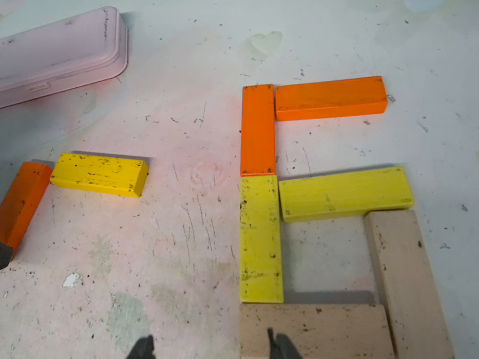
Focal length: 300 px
Straight-line range from the fingertips to the pink case @ (48, 57): 35cm.
